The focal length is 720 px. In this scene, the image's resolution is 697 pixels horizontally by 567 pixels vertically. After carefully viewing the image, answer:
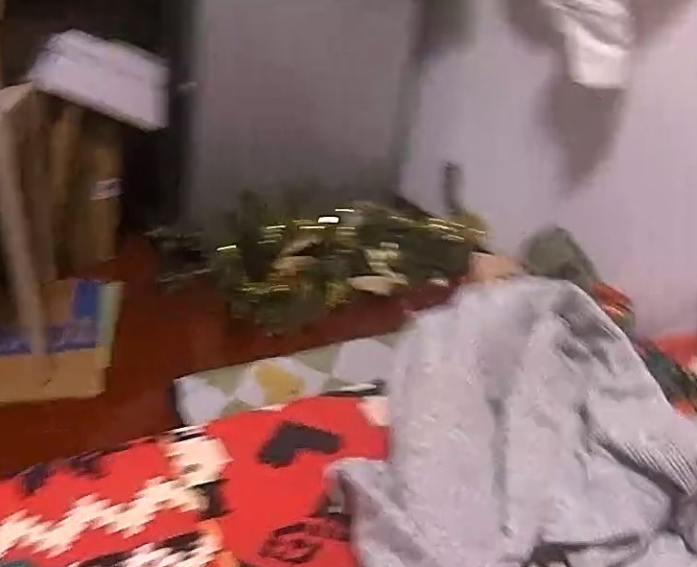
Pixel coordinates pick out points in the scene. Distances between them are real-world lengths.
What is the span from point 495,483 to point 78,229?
1.43m

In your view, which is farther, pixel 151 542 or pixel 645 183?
pixel 645 183

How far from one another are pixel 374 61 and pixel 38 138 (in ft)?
2.52

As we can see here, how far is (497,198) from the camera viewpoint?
163.1 centimetres

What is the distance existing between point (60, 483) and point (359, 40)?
1.45 m

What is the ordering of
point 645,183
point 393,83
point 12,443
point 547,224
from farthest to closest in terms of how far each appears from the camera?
point 393,83 > point 547,224 > point 645,183 > point 12,443

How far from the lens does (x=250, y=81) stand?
58.79 inches

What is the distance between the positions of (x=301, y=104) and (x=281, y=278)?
0.41 m

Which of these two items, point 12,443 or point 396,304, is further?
point 396,304

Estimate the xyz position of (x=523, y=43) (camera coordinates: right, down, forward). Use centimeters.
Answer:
(37.3, -53.4, 145.9)

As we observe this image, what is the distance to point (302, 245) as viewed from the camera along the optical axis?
1.53 meters

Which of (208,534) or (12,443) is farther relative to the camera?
(12,443)

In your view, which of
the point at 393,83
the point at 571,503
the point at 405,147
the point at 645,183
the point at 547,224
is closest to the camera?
the point at 571,503

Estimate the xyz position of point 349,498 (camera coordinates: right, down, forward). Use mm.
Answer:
(1, 92, 297)

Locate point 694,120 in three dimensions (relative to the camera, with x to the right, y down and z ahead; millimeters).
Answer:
(604, -319, 1145)

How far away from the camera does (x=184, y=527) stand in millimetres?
284

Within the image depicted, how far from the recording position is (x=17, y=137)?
127.3cm

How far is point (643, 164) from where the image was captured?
1.26 metres

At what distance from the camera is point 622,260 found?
4.417 feet

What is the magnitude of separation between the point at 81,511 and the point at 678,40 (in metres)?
1.24

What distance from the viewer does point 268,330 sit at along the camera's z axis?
1.41 metres

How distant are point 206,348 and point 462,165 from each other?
77.8 cm

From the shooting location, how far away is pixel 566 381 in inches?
13.85
